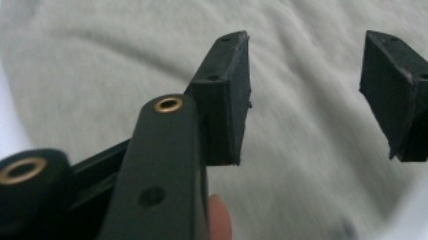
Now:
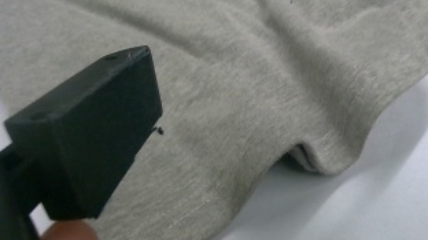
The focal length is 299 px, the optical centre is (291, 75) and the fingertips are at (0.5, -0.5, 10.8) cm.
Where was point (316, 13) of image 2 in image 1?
[338, 57]
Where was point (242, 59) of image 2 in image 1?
[273, 111]
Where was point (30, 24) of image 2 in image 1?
[62, 69]
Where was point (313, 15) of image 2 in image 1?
[336, 60]
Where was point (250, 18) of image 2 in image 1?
[275, 61]
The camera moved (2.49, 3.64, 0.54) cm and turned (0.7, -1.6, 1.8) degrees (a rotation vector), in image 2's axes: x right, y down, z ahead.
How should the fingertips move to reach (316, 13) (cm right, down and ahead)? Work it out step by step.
Match in image 1: (338, 57)
Lens distortion: small
With the camera's turn undone = (338, 57) rotated by (-0.7, 1.6, -1.8) degrees = (346, 59)
Disparity in y = 59 - 13 = 46 px
Pixels from centre = 59 - 75 = -16 px
Depth = (focal length * move down - pixels from centre * move ahead) / disparity = (299 * 3.64 - (-16) * 0.54) / 46 = (1088.36 - (-8.64)) / 46 = 1097 / 46 = 23.8 cm
Right of the camera = (x - centre x) * depth / focal length = (316 - 291) * 23.8 / 299 = 2.0 cm
Down from the camera = (y - centre y) * depth / focal length = (13 - 75) * 23.8 / 299 = -4.9 cm
From the fingertips = (right, down, depth) - fingertips = (2.0, -4.9, 23.8) - (0.5, -0.5, 10.8) = (1.5, -4.4, 13.0) cm
Between the fingers? no
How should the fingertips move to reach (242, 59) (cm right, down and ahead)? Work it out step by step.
Match in image 1: (273, 111)
Lens distortion: small
With the camera's turn undone = (273, 111) rotated by (-0.7, 1.6, -1.8) degrees = (283, 115)
Disparity in y = 115 - 59 = 56 px
Pixels from centre = 115 - 75 = 40 px
Depth = (focal length * move down - pixels from centre * move ahead) / disparity = (299 * 3.64 - 40 * 0.54) / 56 = (1088.36 - 21.6) / 56 = 1066.76 / 56 = 19.0 cm
Right of the camera = (x - centre x) * depth / focal length = (242 - 291) * 19.0 / 299 = -3.1 cm
Down from the camera = (y - centre y) * depth / focal length = (59 - 75) * 19.0 / 299 = -1.0 cm
From the fingertips = (right, down, depth) - fingertips = (-3.1, -1.0, 19.0) - (0.5, -0.5, 10.8) = (-3.6, -0.5, 8.2) cm
Between the fingers? no
